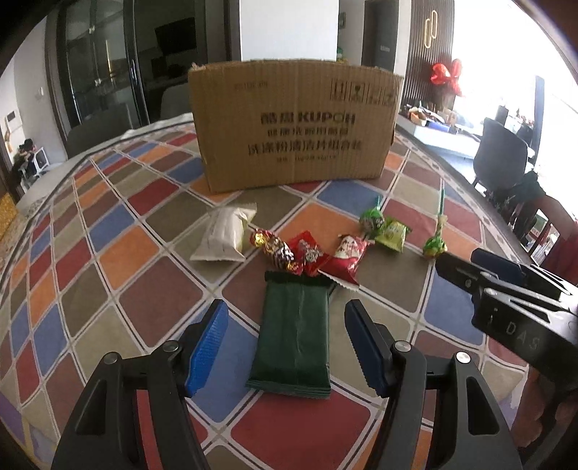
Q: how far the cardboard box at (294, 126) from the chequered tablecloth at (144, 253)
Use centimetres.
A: My estimate is 20.3 cm.
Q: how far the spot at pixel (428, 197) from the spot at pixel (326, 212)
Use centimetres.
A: My estimate is 16.2 cm.
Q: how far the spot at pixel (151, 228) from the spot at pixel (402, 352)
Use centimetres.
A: My estimate is 25.6 cm.
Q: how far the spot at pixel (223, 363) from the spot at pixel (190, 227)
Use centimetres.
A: My estimate is 14.5 cm.
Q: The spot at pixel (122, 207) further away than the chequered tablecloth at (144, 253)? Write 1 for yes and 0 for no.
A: 1
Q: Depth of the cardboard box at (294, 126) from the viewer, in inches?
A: Roughly 8.1 in.
